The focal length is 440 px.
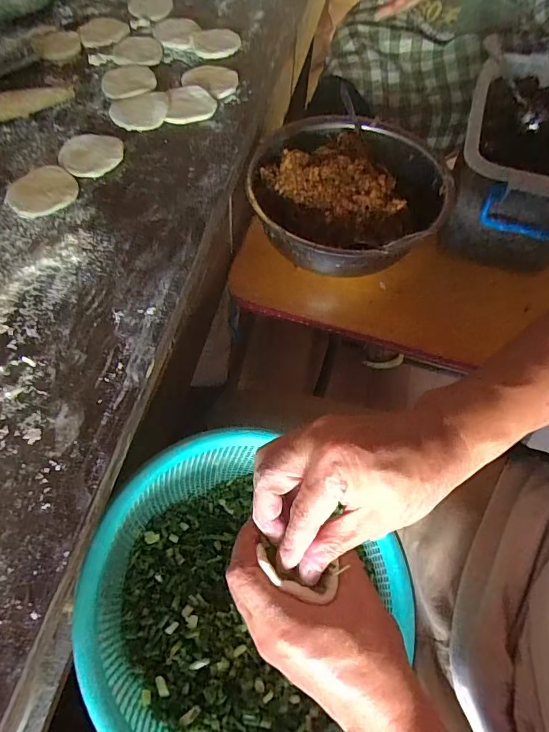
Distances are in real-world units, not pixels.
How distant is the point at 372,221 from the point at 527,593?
48.4cm

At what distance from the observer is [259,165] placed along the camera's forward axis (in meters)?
0.696

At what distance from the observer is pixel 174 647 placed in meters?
0.390

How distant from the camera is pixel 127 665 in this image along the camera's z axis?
14.88 inches

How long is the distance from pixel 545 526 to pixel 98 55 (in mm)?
803

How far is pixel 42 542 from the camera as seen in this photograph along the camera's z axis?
29.0cm

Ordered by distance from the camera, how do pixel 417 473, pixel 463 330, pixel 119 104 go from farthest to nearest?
pixel 463 330 → pixel 119 104 → pixel 417 473

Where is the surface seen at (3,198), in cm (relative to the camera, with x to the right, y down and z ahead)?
(-30.8, -18.9, 48.8)

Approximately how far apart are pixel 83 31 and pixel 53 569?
2.556 feet

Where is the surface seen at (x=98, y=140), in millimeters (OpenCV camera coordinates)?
(-216, -274, 534)

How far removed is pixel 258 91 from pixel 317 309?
30.5cm

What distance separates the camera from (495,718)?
306 mm

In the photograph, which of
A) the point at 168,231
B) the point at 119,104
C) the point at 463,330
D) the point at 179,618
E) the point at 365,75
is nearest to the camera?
the point at 179,618

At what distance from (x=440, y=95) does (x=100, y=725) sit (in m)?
1.012

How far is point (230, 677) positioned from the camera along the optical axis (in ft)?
1.261

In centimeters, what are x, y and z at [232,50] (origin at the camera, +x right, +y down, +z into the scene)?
(-6.4, -46.5, 66.5)

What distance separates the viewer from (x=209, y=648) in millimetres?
395

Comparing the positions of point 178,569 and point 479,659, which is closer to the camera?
point 479,659

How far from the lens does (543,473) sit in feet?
1.281

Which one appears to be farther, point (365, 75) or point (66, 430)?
point (365, 75)

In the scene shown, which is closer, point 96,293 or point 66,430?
point 66,430

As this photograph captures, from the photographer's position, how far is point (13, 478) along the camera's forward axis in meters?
0.312

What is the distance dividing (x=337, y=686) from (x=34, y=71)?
0.779 metres
